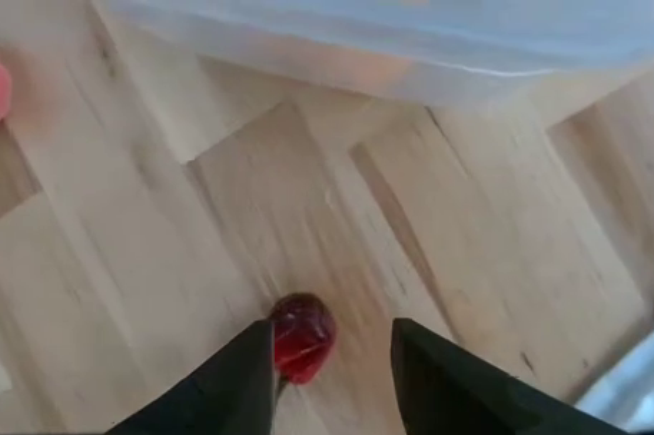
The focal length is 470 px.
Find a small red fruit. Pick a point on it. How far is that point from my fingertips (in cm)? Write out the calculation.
Where the fingertips would meet: pixel (341, 338), depth ≈ 10.9 cm
Small red fruit: pixel (302, 336), depth ≈ 12.7 cm
Forward = object depth - fingertip depth = 12.7 - 10.9 = 1.8 cm
Right of the fingertips ≈ -0.9 cm
Down from the fingertips ≈ 0.3 cm
Total distance = sqrt(forward^2 + right^2 + down^2) = sqrt(1.8^2 + (-0.9)^2 + 0.3^2) = 2.0 cm
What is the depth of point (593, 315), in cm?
12.1
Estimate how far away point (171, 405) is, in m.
0.066
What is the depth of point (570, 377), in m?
0.123
